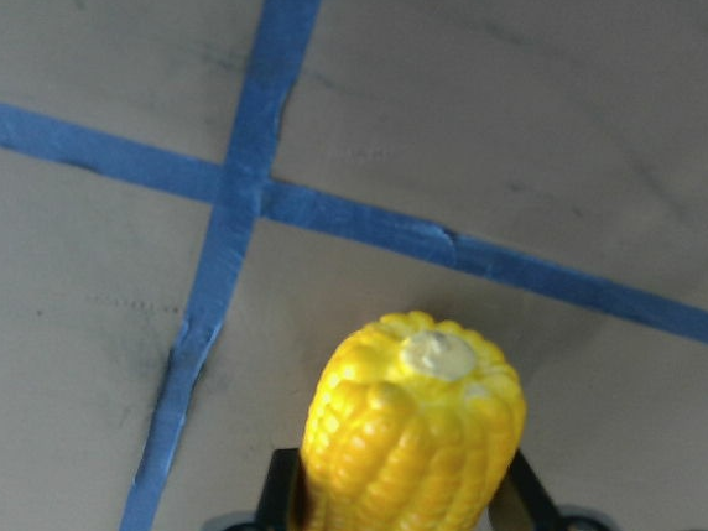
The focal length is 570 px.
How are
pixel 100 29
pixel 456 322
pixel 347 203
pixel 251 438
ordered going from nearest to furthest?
1. pixel 100 29
2. pixel 347 203
3. pixel 456 322
4. pixel 251 438

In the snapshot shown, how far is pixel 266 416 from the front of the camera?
0.172 meters

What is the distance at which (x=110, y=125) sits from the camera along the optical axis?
12.0 centimetres

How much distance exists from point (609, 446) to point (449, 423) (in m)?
0.104

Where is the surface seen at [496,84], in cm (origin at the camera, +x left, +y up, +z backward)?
(-3.0, 3.8, -12.2)

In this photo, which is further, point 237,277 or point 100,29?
point 237,277

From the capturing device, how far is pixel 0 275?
0.138 meters

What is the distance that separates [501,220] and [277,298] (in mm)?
60

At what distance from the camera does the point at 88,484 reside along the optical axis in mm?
184

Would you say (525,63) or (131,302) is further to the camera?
(131,302)

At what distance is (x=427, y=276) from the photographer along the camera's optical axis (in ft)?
0.485

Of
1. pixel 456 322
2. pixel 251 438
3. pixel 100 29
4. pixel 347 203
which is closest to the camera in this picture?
pixel 100 29

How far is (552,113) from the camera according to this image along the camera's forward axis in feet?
0.414

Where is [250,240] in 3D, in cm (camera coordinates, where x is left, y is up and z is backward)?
(2.5, 0.6, -13.8)

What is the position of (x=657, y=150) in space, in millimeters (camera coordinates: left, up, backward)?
(-70, 27, -133)

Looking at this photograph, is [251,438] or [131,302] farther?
[251,438]

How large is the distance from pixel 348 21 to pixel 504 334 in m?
0.094

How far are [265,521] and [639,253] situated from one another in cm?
11.2

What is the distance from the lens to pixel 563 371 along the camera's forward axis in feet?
0.560

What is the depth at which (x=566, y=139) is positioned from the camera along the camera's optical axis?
0.425 ft

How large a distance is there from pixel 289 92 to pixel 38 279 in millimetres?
78

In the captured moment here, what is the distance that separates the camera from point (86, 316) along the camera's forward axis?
0.482 feet

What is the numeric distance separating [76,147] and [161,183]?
0.061ft
